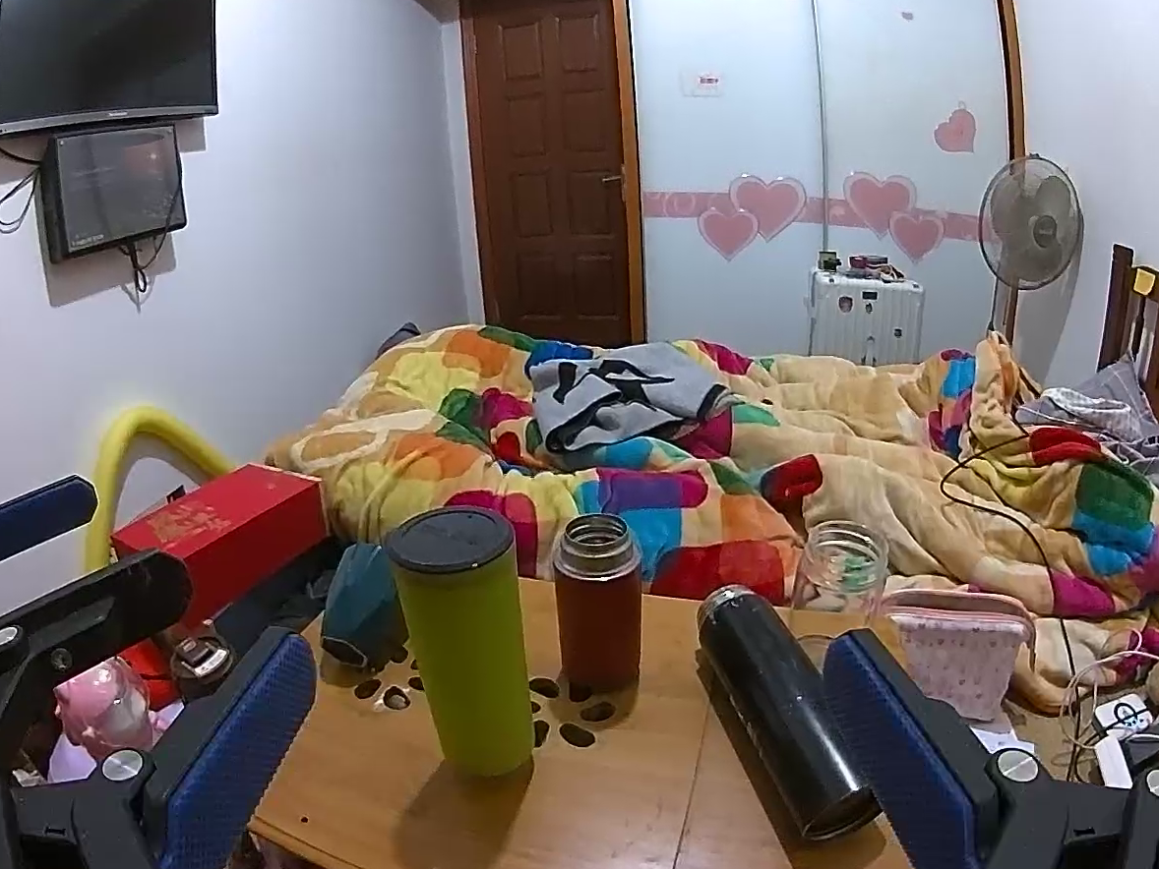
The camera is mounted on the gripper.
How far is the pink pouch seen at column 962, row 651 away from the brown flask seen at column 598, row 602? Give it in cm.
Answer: Around 42.6 cm
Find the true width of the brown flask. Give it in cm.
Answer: Around 5.7 cm
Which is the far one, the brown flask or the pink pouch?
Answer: The pink pouch
